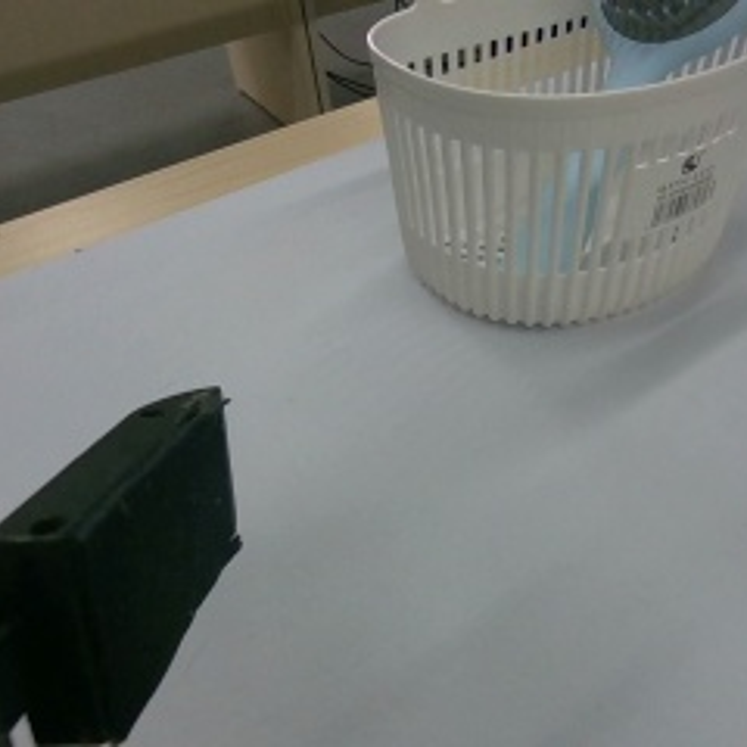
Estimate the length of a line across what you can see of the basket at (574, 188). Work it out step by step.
True size: about 13.6 cm
Edges: (390, 163), (745, 163)
Size in the image = 745 - 390 = 355 px
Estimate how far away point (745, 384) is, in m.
0.260
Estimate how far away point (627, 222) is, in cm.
24.1
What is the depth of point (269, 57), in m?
1.807
